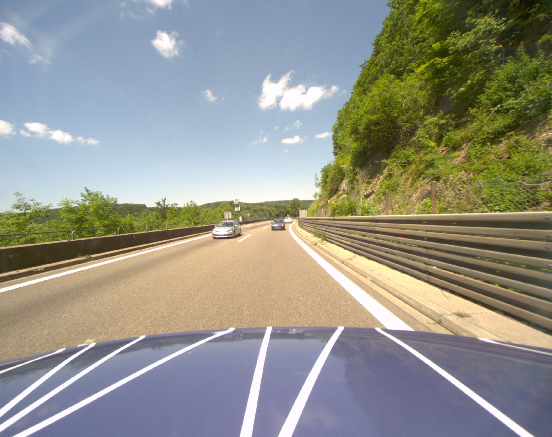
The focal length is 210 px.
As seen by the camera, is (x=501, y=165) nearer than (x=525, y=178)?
No

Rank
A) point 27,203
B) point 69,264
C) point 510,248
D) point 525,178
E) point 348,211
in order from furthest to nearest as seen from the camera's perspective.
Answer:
point 27,203 > point 348,211 > point 69,264 > point 525,178 > point 510,248

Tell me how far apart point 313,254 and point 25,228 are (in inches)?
702

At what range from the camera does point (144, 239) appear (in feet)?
41.8

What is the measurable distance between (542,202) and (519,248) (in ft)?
12.7

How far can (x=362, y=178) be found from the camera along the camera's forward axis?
81.2ft

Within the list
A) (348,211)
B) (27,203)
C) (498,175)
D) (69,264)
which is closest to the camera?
(498,175)

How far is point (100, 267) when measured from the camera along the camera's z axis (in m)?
7.64

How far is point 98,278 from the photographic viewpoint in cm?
621

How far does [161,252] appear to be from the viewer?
435 inches

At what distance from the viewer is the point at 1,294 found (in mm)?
4950

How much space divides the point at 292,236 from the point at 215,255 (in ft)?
29.7

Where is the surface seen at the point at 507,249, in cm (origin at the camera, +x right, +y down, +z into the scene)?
(283, 38, 267)

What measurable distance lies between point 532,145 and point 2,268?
49.2 feet

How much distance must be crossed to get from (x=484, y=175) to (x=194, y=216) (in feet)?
114

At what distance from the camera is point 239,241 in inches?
602

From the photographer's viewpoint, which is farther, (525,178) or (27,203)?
(27,203)

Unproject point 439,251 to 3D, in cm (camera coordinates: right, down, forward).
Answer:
(285, 59, 378)

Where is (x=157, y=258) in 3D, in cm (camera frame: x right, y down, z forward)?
(-529, 180, 920)

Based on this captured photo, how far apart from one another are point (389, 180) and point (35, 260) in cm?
1924

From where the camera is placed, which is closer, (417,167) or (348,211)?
(348,211)

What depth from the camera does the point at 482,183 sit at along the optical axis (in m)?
6.32

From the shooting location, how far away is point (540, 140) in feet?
21.5
